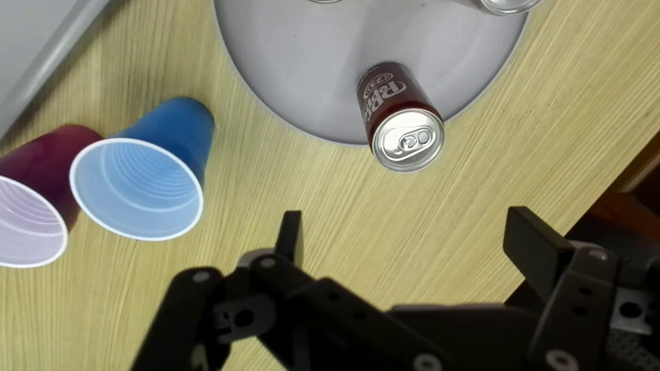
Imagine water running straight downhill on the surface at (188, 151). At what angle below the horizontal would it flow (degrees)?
around 80 degrees
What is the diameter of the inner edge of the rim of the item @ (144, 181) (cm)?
around 8.5 centimetres
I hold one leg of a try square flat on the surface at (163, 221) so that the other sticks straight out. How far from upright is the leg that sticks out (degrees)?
around 80 degrees
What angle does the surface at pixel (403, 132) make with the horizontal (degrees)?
around 2 degrees
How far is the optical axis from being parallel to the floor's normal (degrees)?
around 34 degrees
